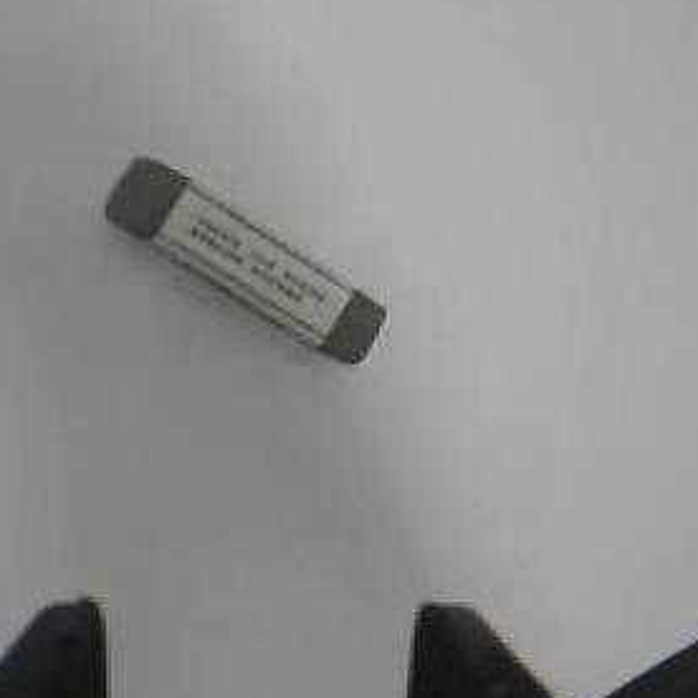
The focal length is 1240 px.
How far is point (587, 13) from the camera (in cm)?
29.7
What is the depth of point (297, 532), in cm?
28.6
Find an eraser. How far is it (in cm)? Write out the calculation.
Position in the image: (155, 203)
Edges: (120, 180), (372, 340)
Size in pixels = √((372 - 120)² + (340 - 180)²) = 299 px
Physical size ≈ 6.6 cm
Depth = focal length × physical size / size in pixels = 1240 × 6.6 / 299 = 27.4 cm
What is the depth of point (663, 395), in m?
0.31
